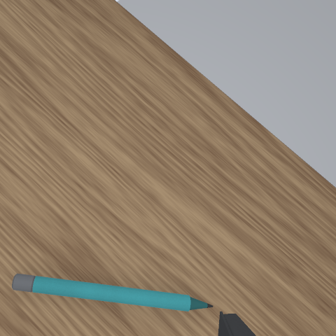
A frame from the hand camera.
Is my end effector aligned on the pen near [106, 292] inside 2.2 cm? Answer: Nope.
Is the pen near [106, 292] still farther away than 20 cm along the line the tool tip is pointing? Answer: Nope.
